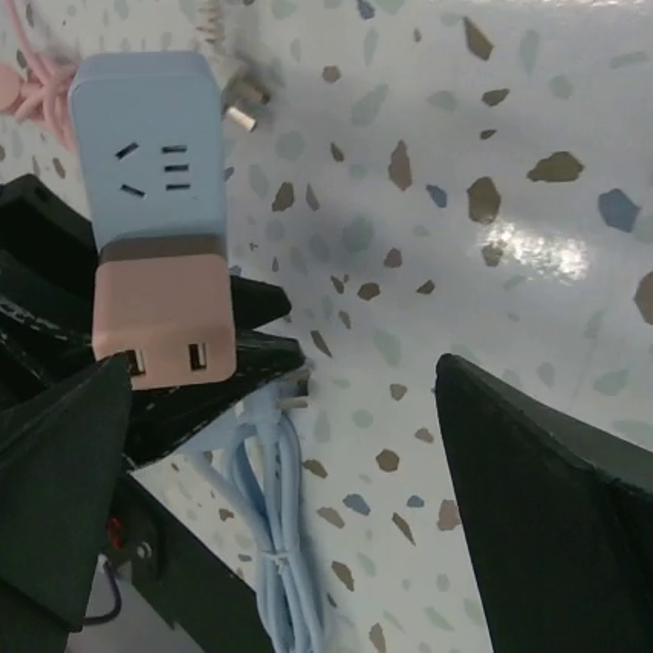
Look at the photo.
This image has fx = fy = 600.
If the light blue power strip at column 150, row 147 were slid sideways to the nearer side edge of the photo, which edge would it reach, right or left?
left
If pixels are streamed from the bottom row upward, does the light blue power strip at column 150, row 147 arrive after the pink adapter block at column 164, row 314?
yes
If objects were handed over in order from the top of the image to the bottom, which of the pink adapter block at column 164, row 314 or the light blue power strip at column 150, row 147 would be handed over last?
the pink adapter block
